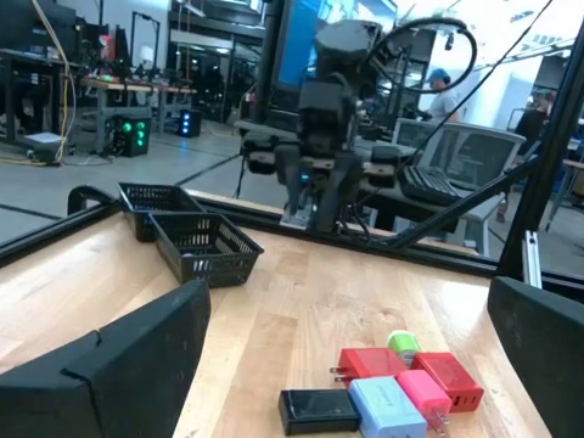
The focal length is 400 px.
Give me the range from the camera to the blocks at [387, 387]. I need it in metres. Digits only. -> 0.3
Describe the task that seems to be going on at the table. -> sorting chargers into baskets
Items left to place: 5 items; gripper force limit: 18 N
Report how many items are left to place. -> There are 5 items left to place.
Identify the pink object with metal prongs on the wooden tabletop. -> a plug-in charger
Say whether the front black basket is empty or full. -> empty
